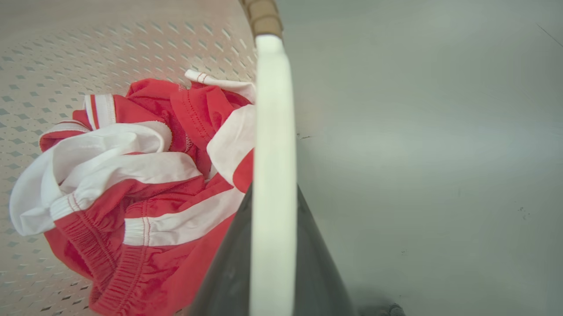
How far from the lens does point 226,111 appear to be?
17.1 centimetres
